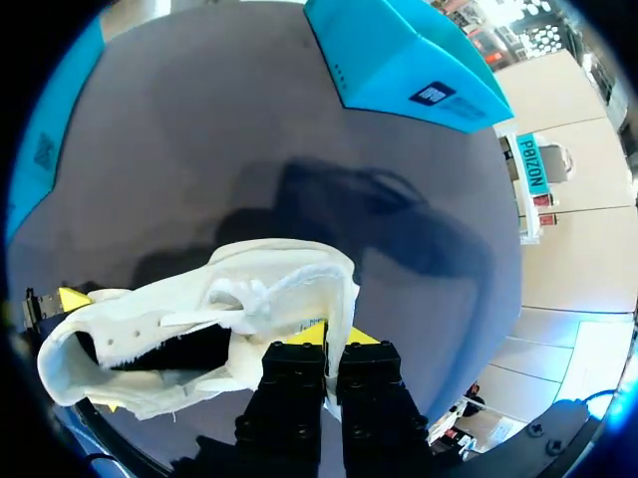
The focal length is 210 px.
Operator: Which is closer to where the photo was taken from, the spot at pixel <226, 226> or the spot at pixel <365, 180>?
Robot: The spot at pixel <226, 226>.
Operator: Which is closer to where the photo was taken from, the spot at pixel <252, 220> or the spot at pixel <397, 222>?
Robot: The spot at pixel <252, 220>.
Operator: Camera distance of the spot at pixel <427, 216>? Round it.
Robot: 28 centimeters.
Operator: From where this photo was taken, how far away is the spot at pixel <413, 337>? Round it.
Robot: 26 centimeters.
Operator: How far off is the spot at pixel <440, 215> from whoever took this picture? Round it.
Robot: 29 centimeters.
